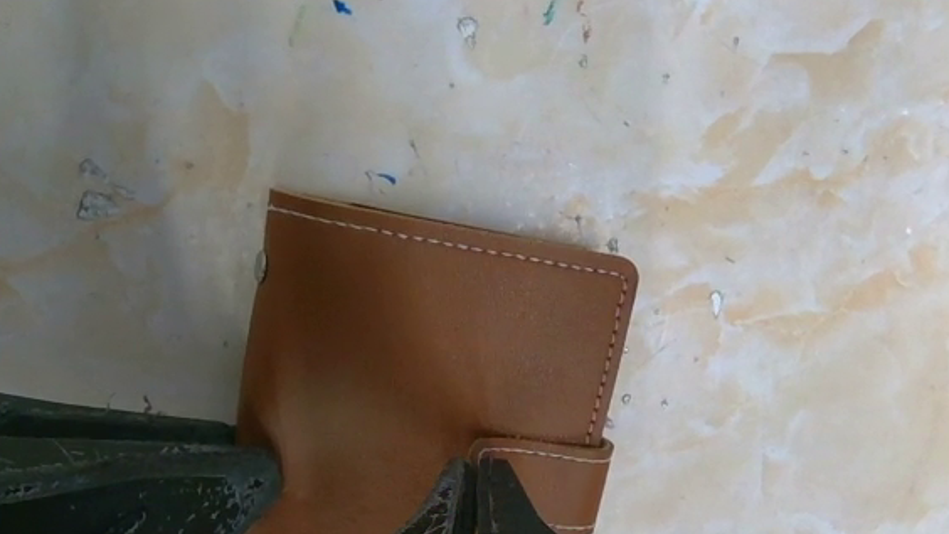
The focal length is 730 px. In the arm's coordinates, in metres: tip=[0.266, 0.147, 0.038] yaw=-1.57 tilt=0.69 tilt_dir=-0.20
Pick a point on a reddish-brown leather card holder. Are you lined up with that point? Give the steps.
Reddish-brown leather card holder: at (438, 331)
Where the gripper would land if lowered vertically: (471, 448)
Gap right in the image ≈ -0.007 m
Gap up in the image ≈ 0.027 m
Image right, in the arm's axes = (cos(yaw), sin(yaw)) = (cos(-1.57), sin(-1.57)) = (0.001, -1.000)
Image up, in the arm's axes = (-sin(yaw), cos(yaw)) = (1.000, 0.001)
Move = gap right × image right + gap up × image up = -0.007 × (0.001, -1.000) + 0.027 × (1.000, 0.001) = (0.027, 0.007) m
Target = tip + move = (0.266, 0.147) + (0.027, 0.007) = (0.293, 0.154) m
Length of the move = √(0.027² + 0.007²) = 0.028 m
Lined up (within 0.02 m)? 0.028 ≥ 0.02, so no
